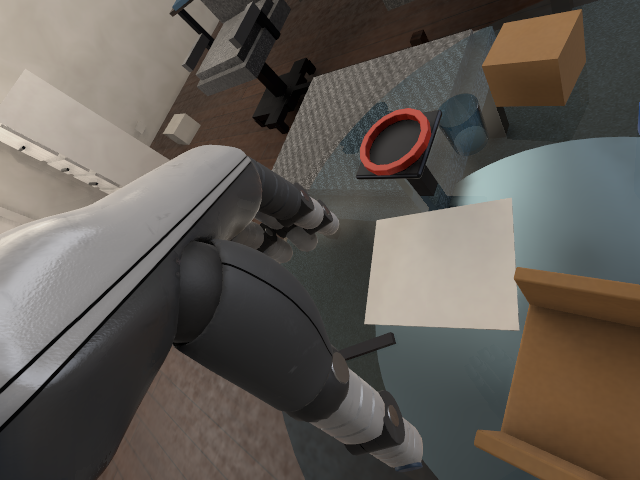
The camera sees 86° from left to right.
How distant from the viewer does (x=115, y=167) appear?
3.092 metres

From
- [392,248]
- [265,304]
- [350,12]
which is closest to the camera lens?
[265,304]

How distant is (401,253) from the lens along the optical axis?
56.7 centimetres

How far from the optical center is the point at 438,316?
1.598 feet

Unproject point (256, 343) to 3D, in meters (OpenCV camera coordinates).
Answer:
(-0.019, 0.032, 0.105)

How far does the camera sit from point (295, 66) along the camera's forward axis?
244.7 centimetres

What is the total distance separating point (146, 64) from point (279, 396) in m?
5.037

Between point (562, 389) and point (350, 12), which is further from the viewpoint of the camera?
point (350, 12)

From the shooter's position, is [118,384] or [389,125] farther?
[389,125]

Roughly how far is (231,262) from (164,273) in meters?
0.020

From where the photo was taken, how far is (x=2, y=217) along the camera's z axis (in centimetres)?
337.4

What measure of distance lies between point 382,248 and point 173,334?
0.523m

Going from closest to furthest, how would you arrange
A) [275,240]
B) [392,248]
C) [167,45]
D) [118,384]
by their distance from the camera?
1. [118,384]
2. [275,240]
3. [392,248]
4. [167,45]

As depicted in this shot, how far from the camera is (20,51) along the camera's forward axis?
10.950 feet

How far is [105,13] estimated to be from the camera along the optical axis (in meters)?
3.798

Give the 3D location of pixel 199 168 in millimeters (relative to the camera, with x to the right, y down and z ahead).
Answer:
(-45, -27, 127)

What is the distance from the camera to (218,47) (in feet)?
7.036

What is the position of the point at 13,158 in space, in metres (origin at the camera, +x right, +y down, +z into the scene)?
(-3.031, -0.806, 3.385)

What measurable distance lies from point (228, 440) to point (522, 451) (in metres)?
1.648

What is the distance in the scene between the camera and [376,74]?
1235 mm

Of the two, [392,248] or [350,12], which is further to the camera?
[350,12]

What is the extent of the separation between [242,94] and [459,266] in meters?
3.140

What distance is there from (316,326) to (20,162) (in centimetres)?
453.2
